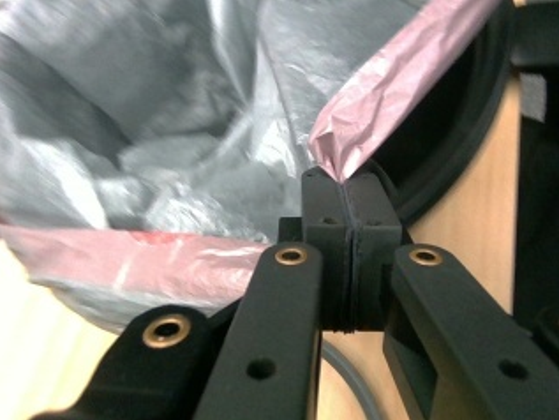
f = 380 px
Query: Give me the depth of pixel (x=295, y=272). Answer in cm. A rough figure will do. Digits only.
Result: 7
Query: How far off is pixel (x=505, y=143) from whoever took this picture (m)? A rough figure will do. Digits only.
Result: 0.40
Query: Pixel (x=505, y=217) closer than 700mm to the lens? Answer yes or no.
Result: Yes
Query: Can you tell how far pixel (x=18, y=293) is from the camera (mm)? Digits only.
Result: 479
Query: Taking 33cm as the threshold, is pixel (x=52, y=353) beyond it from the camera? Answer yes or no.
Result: Yes
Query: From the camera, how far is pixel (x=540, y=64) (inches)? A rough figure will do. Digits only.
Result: 15
